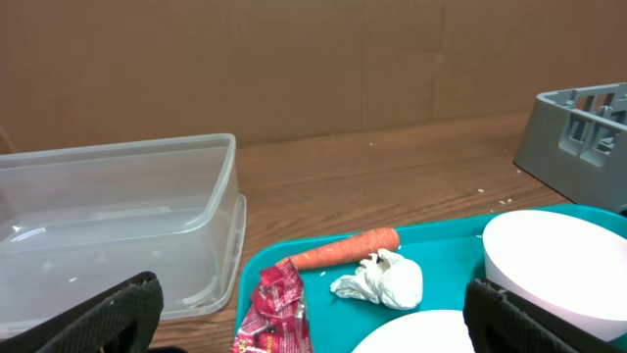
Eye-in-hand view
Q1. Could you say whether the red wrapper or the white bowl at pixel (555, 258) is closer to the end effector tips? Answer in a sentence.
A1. Of the red wrapper and the white bowl at pixel (555, 258), the one the claw is nearest to is the red wrapper.

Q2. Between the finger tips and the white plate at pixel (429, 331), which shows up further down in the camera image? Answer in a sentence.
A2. The white plate at pixel (429, 331) is further down in the camera image.

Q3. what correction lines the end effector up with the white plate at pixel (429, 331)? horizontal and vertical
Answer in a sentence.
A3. To point right at the white plate at pixel (429, 331), I need to shift 89 mm right and 142 mm down.

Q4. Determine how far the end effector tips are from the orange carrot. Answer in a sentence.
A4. The gap between the jaw tips and the orange carrot is about 227 mm.

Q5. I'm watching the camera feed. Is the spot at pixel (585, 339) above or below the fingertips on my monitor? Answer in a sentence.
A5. The spot at pixel (585, 339) appears below the fingertips in the frame.

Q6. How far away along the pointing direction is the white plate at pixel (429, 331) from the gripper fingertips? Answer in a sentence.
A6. To be level with the white plate at pixel (429, 331), the gripper must still advance 95 mm.

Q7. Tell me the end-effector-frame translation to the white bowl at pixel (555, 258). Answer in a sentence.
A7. In the end effector's own frame, reaching the white bowl at pixel (555, 258) takes a move of 199 mm right, 102 mm down and 133 mm forward.

